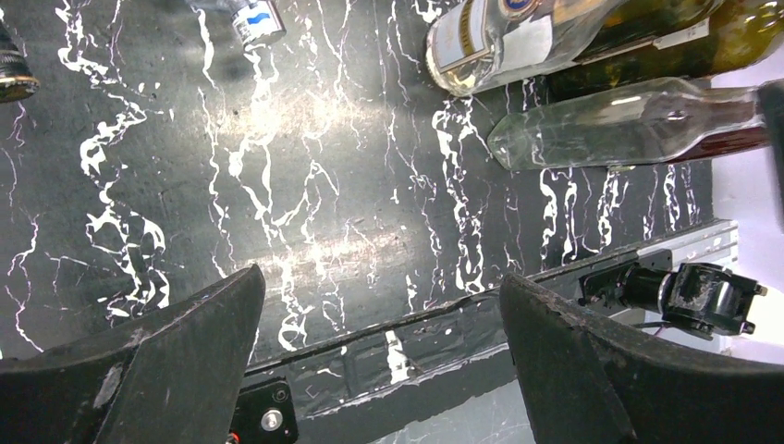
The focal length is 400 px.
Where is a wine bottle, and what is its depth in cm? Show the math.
Position in the image: (630, 125)
Edges: (615, 89), (633, 164)
Size in pixels = √((633 − 615)² + (164 − 89)²) = 77 px
Real size ≈ 6.5 cm
Distance = focal length × real size / size in pixels = 400 × 6.5 / 77 = 33.8 cm
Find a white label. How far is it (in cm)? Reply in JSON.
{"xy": [698, 31], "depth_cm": 34.2}
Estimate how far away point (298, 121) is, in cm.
37.3
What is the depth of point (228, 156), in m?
0.350
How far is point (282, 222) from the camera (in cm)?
37.6
